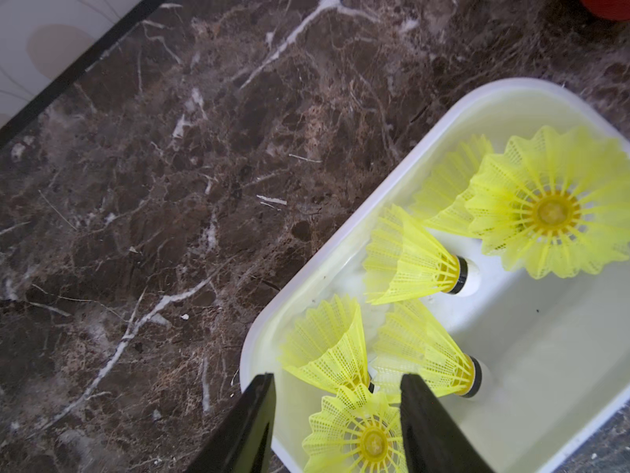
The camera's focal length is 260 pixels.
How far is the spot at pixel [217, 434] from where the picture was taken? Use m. 0.070 m.
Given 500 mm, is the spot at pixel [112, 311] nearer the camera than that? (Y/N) Y.
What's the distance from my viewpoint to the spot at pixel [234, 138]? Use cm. 22.9 cm.
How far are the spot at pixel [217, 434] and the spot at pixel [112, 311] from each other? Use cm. 23.4 cm.
